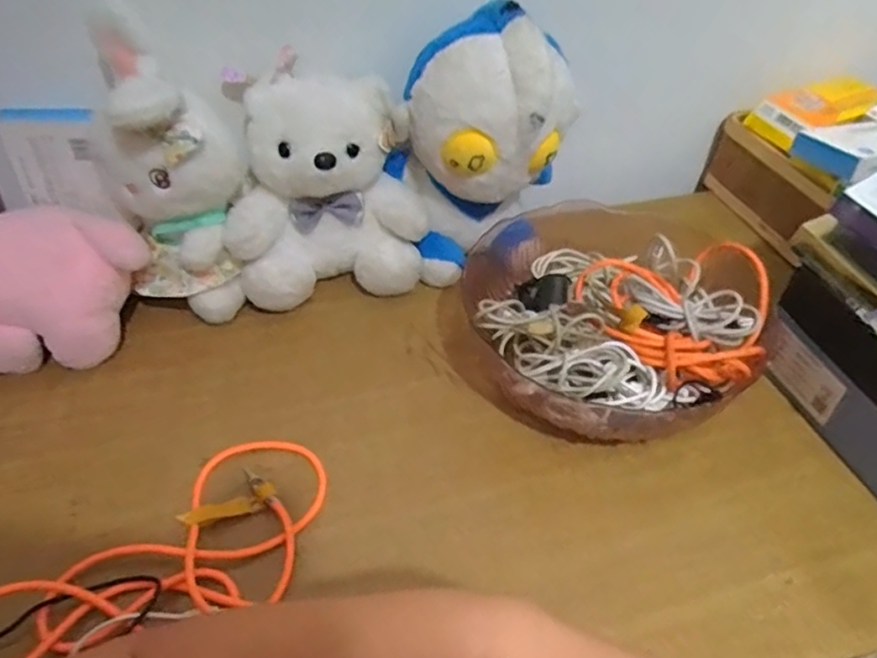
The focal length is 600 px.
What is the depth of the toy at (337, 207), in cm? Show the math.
Endpoints: (289, 75), (289, 310)
True span: about 21.9 cm
Apparent span = 310 - 75 = 235 px
Depth = focal length * true span / apparent span = 600 * 21.9 / 235 = 55.9 cm
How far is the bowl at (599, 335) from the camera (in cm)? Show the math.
Endpoints: (468, 320), (776, 323)
True span: about 27.5 cm
Apparent span = sqrt((776 - 468)^2 + (323 - 320)^2) = 308 px
Depth = focal length * true span / apparent span = 600 * 27.5 / 308 = 53.6 cm
